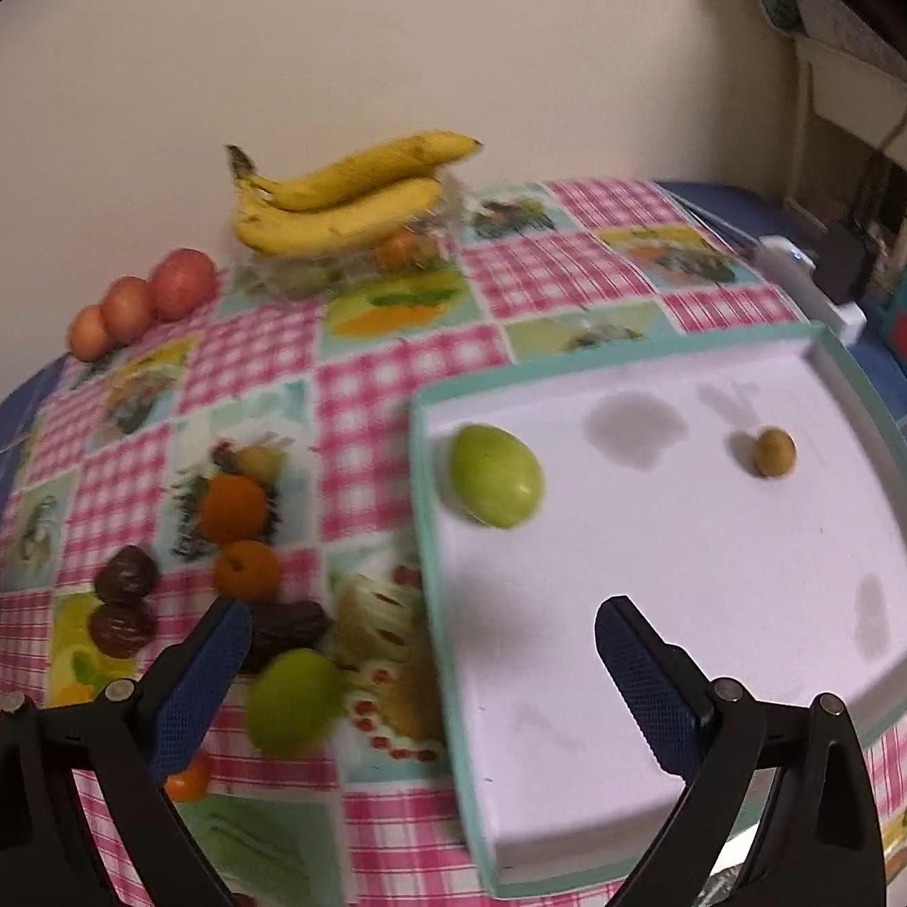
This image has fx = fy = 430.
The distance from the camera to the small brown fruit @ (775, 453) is 16 cm.
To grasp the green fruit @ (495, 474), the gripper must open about 4 cm.
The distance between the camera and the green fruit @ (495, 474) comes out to 18 cm.
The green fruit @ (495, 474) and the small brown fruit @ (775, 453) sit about 15 cm from each other.
